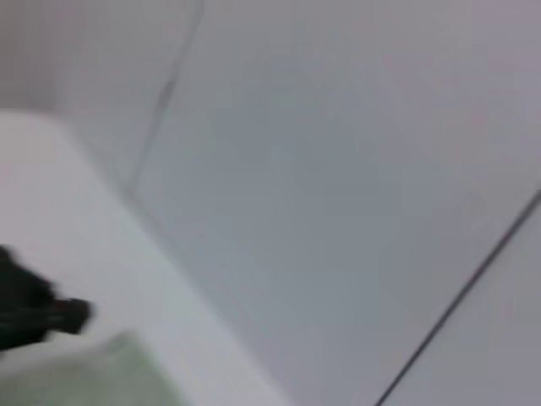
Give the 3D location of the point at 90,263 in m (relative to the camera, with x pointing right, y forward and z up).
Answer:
(-0.180, 0.497, -0.057)

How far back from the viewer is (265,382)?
0.48 meters

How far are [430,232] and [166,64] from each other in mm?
346

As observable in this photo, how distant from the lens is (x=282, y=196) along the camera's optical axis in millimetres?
495

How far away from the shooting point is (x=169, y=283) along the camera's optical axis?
0.52 metres

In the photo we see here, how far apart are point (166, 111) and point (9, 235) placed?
209mm

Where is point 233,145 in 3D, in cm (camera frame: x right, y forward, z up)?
(-4.4, 52.7, 6.1)

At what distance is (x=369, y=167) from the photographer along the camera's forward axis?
43.7cm

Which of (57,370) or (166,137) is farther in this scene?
(166,137)

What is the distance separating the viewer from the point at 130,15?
0.60 m

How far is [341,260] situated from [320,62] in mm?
178

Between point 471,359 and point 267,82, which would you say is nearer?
point 471,359

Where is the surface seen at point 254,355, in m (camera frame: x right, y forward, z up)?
(-0.021, 0.495, -0.146)

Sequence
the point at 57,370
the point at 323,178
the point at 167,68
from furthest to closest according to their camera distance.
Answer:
the point at 167,68 → the point at 323,178 → the point at 57,370

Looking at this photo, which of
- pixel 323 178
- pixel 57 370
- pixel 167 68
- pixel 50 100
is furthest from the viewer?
pixel 50 100

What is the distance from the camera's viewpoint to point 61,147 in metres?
0.65

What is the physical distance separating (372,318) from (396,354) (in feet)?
0.12

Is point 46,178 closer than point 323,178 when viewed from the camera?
No

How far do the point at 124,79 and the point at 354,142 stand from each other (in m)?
0.32

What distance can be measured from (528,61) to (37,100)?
2.101 ft

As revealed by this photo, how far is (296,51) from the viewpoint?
47.2cm

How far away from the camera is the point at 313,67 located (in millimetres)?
463

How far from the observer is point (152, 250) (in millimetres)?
560
